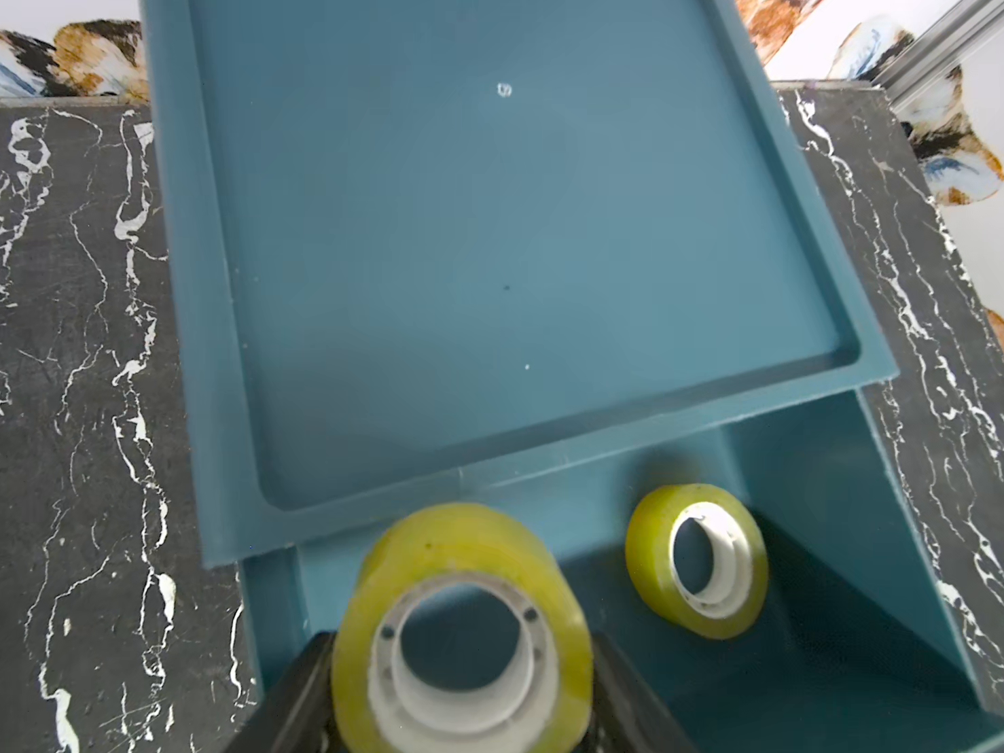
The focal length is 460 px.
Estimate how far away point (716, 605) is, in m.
0.166
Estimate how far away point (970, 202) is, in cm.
50.3
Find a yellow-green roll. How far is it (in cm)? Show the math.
Position in the image: (460, 535)
Endpoints: (333, 656), (593, 656)
Size in the image = 593 − 333 = 260 px
Actual size ≈ 4.6 cm
Depth = focal length × actual size / size in the image = 460 × 4.6 / 260 = 8.1 cm
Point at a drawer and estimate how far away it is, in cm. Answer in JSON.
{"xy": [885, 535], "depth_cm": 14.1}
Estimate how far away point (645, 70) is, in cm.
14.4
